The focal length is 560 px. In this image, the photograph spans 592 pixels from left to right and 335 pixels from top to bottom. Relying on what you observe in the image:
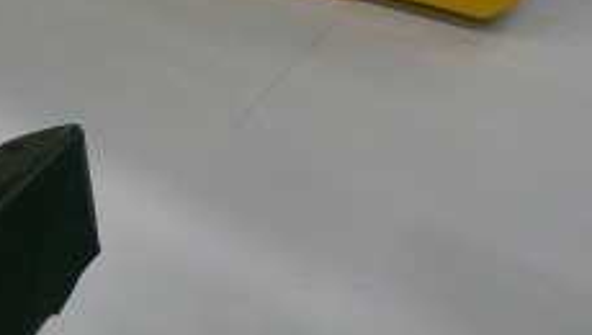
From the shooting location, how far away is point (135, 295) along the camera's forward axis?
0.16 meters

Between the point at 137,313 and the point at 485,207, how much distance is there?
4.22 inches

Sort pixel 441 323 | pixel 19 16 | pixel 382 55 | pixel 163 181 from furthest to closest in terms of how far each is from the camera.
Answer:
pixel 19 16, pixel 382 55, pixel 163 181, pixel 441 323

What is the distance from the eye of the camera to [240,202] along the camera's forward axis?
0.18m

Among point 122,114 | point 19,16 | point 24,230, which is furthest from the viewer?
point 19,16

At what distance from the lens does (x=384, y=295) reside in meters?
0.15

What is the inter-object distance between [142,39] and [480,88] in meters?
0.14

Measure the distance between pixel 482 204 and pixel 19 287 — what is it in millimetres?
140

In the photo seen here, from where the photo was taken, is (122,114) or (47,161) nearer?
(47,161)

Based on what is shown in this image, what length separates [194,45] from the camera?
239 millimetres

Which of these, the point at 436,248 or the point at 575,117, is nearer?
the point at 436,248

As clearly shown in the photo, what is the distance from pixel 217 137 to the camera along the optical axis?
20.0 cm

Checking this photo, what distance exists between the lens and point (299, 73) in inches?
8.84

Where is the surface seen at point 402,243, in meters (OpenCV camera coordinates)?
(0.032, 0.022, 0.167)

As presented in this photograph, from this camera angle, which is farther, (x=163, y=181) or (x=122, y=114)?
(x=122, y=114)

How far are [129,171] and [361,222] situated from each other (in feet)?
0.26

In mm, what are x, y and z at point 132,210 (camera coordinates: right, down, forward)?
(-50, 13, 177)

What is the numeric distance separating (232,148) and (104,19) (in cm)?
10.6

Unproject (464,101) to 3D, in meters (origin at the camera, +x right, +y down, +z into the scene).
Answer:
(0.065, -0.025, 0.212)

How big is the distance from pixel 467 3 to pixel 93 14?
6.63 inches

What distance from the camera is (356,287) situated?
157 millimetres

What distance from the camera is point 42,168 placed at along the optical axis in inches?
2.98

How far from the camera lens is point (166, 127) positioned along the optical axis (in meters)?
0.20
